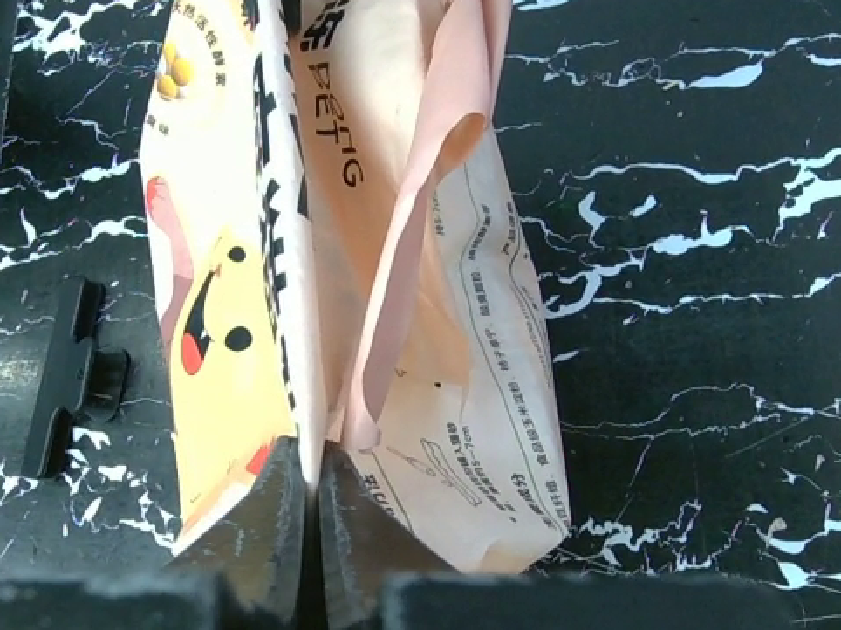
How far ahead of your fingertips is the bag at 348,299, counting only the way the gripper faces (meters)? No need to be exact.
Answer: 0.02 m
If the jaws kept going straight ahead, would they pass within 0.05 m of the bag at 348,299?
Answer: yes
